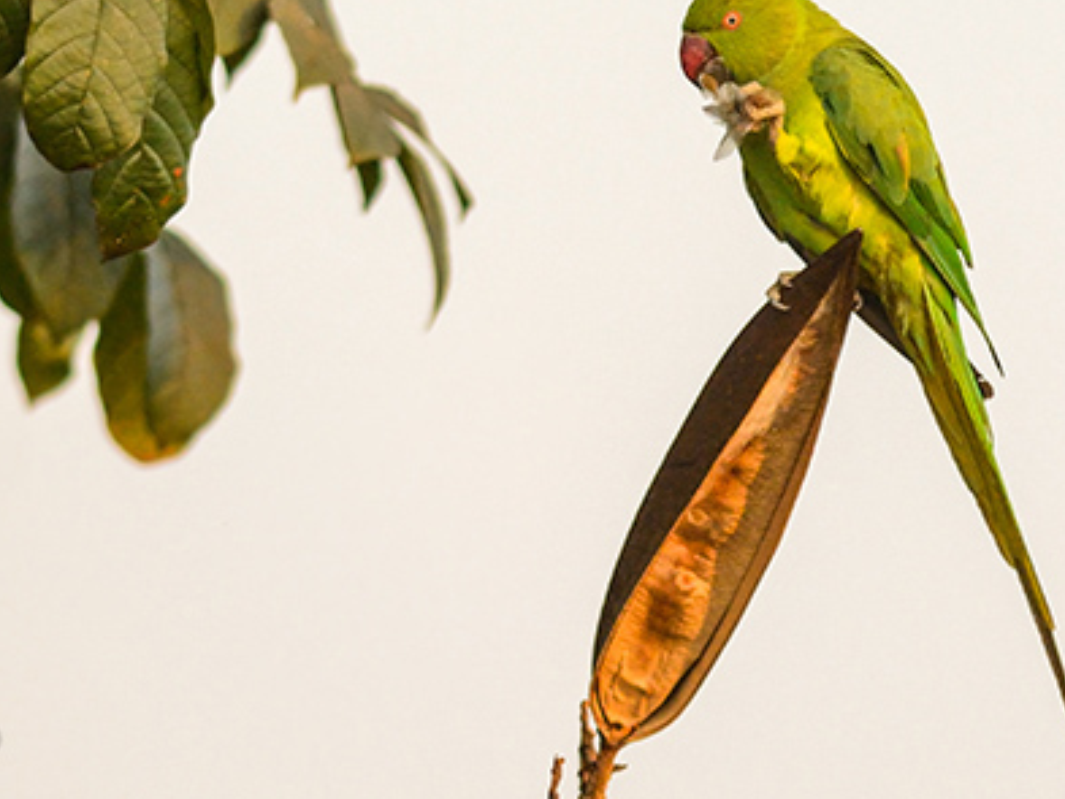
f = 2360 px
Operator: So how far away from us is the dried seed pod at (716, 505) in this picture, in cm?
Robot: 89.7 cm
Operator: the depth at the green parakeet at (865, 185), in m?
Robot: 1.166 m
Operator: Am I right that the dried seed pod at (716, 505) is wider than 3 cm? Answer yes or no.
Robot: yes
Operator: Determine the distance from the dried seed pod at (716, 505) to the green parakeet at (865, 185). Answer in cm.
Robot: 31.6 cm
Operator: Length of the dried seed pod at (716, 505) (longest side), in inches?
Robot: 8.5 in
